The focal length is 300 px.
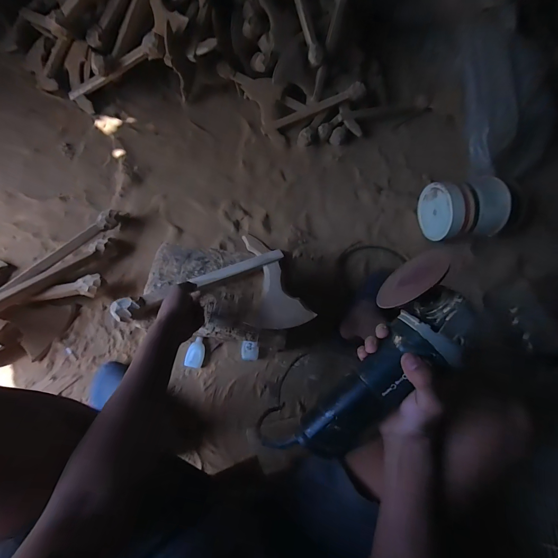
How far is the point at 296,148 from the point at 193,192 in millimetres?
393

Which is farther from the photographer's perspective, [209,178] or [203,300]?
[209,178]

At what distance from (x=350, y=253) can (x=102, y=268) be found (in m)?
0.716

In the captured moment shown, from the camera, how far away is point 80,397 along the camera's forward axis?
721mm

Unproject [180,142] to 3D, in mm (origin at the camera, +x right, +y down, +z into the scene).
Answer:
(-340, -469, 1043)

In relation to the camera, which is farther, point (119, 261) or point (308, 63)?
point (308, 63)

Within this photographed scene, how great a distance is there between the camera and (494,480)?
0.361 meters

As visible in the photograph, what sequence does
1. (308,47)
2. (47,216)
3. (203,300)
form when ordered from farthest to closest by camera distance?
(308,47)
(47,216)
(203,300)

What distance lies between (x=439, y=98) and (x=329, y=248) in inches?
29.06

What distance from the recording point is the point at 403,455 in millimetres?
351

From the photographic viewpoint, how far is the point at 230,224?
0.933 metres

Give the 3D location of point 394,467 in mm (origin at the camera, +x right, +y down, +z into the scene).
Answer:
(135, 220, 355)

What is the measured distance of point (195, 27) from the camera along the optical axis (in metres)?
0.896

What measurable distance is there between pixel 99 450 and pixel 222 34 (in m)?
1.159

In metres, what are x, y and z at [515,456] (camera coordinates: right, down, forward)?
(0.283, 0.212, 0.362)

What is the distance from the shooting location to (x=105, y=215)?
0.826 metres

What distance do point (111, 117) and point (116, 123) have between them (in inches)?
1.05

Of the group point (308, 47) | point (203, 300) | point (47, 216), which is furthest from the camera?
point (308, 47)

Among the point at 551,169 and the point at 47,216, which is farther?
the point at 551,169

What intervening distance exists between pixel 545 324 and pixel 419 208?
1.557ft

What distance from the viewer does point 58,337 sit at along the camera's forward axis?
755mm

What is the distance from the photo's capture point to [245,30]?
0.972 m

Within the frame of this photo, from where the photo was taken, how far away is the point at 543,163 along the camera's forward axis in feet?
3.569
